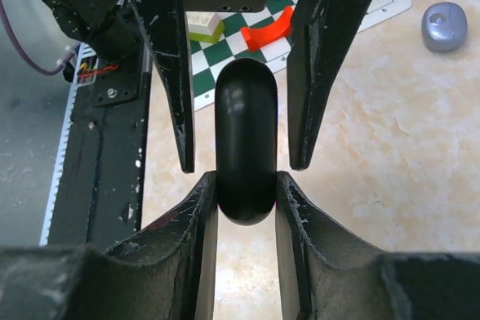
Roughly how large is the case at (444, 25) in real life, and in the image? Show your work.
Real size: about 6.1 cm
Endpoints: (444, 2), (444, 52)
Size in the image = 52 - 2 = 50 px
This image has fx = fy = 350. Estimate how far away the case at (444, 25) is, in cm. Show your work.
Depth = focal length * real size / size in the image = 350 * 6.1 / 50 = 42.7 cm
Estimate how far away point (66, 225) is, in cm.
42.7
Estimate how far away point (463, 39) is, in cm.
39.6
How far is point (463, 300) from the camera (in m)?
0.03
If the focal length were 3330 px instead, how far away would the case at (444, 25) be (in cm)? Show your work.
Depth = focal length * real size / size in the image = 3330 * 6.1 / 50 = 406.3 cm
